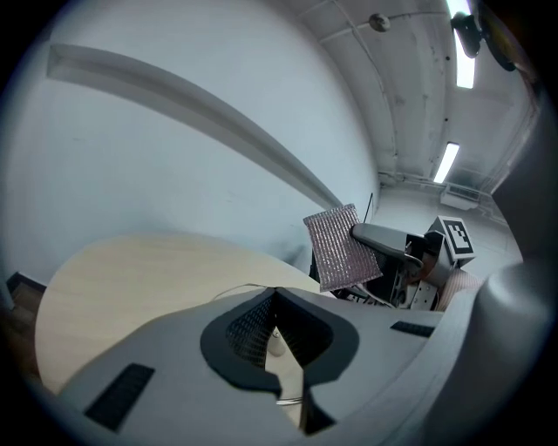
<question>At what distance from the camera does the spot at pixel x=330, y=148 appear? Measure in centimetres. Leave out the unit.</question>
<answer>119.4</answer>
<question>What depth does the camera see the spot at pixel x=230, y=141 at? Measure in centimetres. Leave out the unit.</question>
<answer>74.3</answer>
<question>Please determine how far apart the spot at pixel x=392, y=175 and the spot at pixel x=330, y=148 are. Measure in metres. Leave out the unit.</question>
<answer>2.740</answer>
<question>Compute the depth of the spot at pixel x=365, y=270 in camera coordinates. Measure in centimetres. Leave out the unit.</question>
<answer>15.6</answer>
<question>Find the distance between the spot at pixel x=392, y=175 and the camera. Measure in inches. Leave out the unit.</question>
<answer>101.9</answer>
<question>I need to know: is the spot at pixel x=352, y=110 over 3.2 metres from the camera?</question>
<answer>no</answer>
